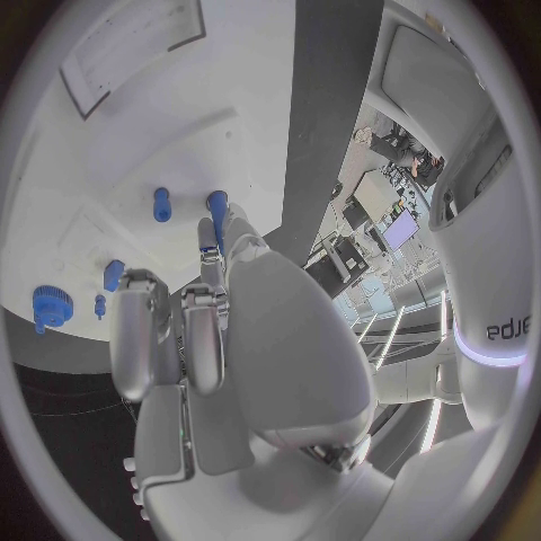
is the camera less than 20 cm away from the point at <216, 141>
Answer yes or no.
yes
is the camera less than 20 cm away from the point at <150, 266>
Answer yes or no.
yes
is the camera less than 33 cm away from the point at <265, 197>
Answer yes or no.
yes
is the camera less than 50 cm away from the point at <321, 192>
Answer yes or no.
yes
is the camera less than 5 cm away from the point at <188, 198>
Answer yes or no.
no
